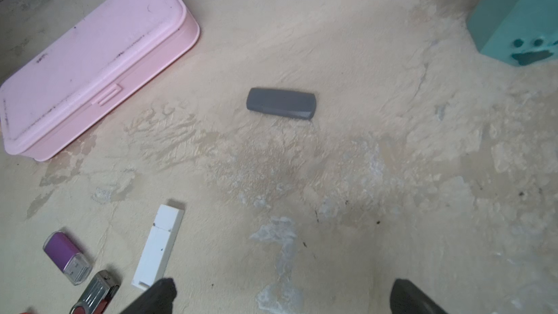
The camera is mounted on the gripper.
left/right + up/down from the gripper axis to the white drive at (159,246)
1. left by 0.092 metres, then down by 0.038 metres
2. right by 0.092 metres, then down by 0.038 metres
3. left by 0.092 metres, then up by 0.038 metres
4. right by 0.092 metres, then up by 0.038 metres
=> 1
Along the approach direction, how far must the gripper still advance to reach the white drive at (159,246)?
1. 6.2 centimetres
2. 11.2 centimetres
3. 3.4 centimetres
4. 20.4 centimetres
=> 1
